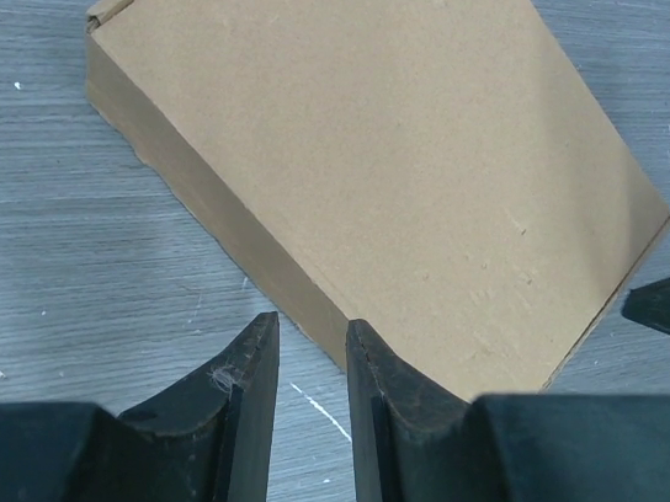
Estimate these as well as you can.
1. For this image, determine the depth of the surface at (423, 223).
Its depth is about 22.1 centimetres.
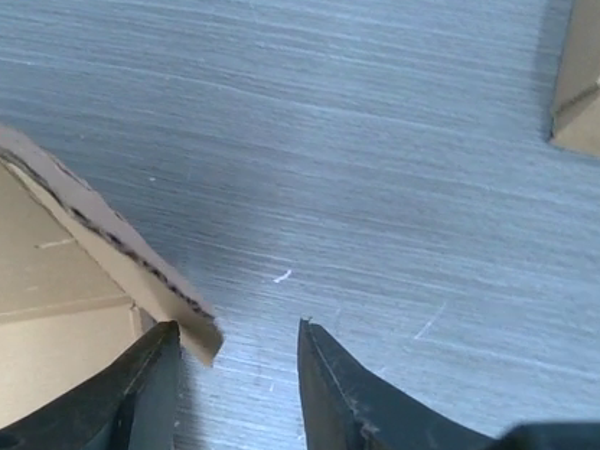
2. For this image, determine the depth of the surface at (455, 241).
Its depth is about 35.4 centimetres.
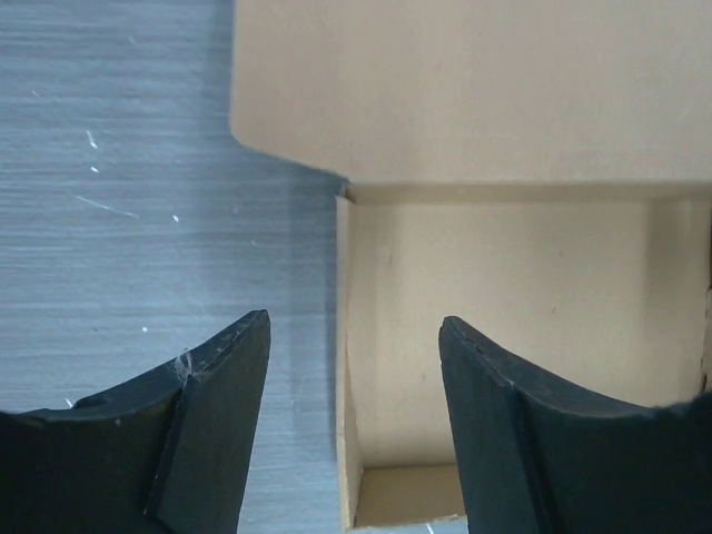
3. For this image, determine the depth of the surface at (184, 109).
Its depth is about 26.0 centimetres.
